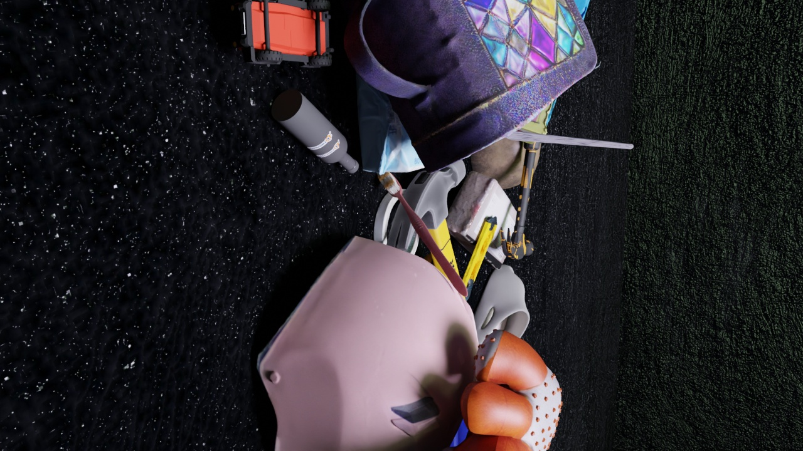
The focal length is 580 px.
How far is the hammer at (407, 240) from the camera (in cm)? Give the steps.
Opposite edges: (444, 167), (464, 384)
Physical span parallel to the image plane ≈ 27.5 cm
Apparent span = √((464 - 444)² + (384 - 167)²) = 218 px
Depth = focal length · physical span / apparent span = 580 · 27.5 / 218 = 73.2 cm
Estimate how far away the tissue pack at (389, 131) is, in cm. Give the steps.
Opposite edges: (357, 77), (407, 173)
Physical span parallel to the image plane ≈ 11.6 cm
Apparent span = √((407 - 357)² + (173 - 77)²) = 108 px
Depth = focal length · physical span / apparent span = 580 · 11.6 / 108 = 62.3 cm
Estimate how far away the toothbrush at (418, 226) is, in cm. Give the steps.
Opposite edges: (383, 173), (467, 293)
Physical span parallel to the image plane ≈ 14.6 cm
Apparent span = √((467 - 383)² + (293 - 173)²) = 146 px
Depth = focal length · physical span / apparent span = 580 · 14.6 / 146 = 58.0 cm
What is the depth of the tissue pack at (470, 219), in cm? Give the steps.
Opposite edges: (500, 185), (467, 250)
Physical span parallel to the image plane ≈ 10.8 cm
Apparent span = √((500 - 467)² + (250 - 185)²) = 73 px
Depth = focal length · physical span / apparent span = 580 · 10.8 / 73 = 85.8 cm
